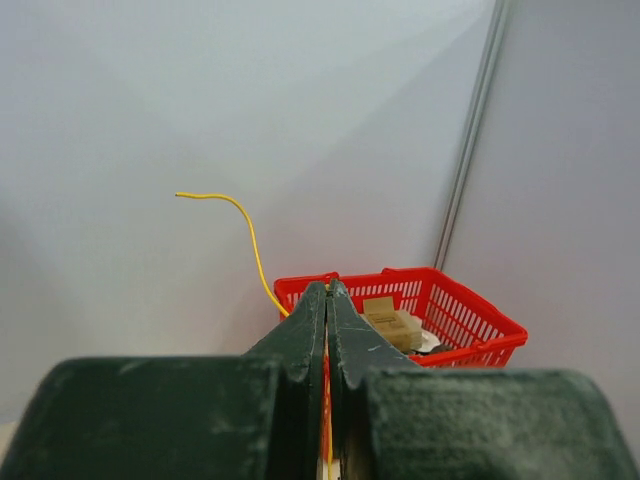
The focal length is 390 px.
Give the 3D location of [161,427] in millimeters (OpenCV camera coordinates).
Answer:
(-13, 15, 31)

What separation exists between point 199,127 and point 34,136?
0.247 m

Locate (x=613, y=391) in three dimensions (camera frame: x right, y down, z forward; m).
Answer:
(0.602, 0.315, 0.806)

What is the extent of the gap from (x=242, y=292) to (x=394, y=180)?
461 mm

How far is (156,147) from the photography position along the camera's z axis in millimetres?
677

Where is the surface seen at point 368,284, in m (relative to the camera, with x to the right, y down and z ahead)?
(0.104, 0.106, 0.944)

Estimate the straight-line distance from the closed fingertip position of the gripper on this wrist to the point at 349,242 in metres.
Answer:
0.840

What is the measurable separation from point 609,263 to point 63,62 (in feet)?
3.422

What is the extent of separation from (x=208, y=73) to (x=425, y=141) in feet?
1.819

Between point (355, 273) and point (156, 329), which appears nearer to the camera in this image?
point (156, 329)

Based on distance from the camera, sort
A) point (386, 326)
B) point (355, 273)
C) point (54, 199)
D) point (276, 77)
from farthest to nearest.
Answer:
point (355, 273) → point (386, 326) → point (276, 77) → point (54, 199)

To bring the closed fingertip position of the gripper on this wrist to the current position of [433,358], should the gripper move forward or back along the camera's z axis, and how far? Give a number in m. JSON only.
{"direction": "forward", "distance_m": 0.513}

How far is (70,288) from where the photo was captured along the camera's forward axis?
69.1 centimetres

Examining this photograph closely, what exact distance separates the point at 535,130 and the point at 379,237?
44.8cm

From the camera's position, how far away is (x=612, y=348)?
2.634ft

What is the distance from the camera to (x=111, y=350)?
2.535ft

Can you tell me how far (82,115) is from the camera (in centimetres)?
60.4

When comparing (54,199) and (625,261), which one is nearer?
(54,199)

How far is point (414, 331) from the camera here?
0.874 meters

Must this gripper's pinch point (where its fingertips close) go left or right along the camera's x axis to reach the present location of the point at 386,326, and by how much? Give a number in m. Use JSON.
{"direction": "right", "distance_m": 0.138}

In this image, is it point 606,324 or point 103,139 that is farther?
point 606,324

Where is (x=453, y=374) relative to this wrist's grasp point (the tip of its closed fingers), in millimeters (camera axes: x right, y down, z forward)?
(10, -8, -116)

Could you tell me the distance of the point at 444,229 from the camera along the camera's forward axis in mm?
1147

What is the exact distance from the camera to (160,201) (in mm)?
715

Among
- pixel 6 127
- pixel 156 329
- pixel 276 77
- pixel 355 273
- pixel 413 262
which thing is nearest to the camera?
pixel 6 127

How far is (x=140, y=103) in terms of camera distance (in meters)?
0.638

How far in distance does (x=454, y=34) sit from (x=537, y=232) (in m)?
0.503
